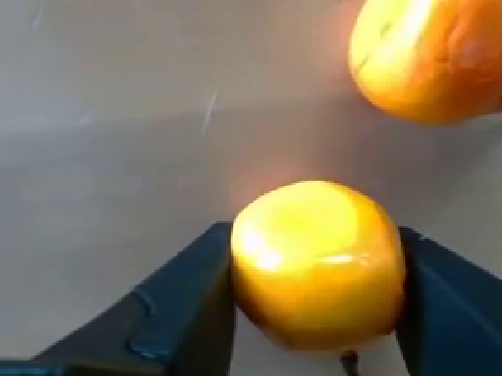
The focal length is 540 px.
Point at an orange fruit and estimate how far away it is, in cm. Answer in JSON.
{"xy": [316, 248], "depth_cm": 8.7}
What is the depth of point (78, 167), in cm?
10.2
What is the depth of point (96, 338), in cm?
6.1
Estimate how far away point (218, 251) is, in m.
0.090
